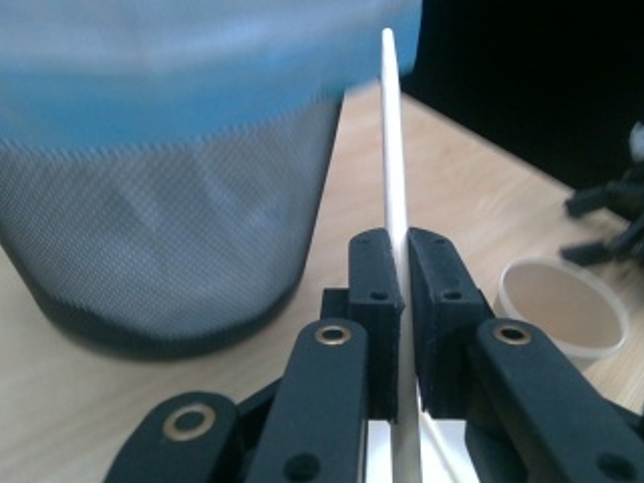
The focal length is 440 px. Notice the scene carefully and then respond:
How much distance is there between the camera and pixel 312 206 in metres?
0.271

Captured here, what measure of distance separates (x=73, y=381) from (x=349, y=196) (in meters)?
0.273

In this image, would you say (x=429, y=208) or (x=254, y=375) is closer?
(x=254, y=375)

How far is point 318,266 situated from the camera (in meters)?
0.353

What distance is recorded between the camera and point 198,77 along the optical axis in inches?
5.23

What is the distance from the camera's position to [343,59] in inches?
6.49

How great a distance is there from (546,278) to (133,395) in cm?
25.7

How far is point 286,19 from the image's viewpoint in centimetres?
13.7

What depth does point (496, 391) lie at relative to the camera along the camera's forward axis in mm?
63

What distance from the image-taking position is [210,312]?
10.22 inches

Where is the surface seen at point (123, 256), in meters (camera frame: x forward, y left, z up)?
(0.217, 0.095, -0.007)

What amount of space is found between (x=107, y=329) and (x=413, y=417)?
22.3 centimetres

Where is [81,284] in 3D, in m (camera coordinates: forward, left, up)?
(0.235, 0.125, -0.023)

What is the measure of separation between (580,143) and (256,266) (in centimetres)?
106.5

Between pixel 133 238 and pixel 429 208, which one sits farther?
pixel 429 208

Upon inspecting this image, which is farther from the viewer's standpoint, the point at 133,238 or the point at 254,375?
the point at 254,375

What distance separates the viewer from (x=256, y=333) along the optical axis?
0.297 metres
